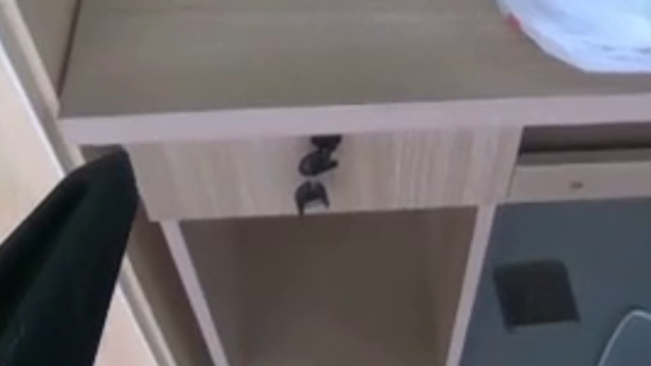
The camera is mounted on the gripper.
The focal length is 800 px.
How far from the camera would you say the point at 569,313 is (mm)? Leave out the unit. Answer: 1129
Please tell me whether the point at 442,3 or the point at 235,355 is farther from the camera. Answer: point at 235,355
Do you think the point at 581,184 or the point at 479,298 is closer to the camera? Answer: point at 581,184
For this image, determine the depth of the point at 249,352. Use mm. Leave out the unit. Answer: 994
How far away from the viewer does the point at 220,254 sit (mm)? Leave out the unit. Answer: 895
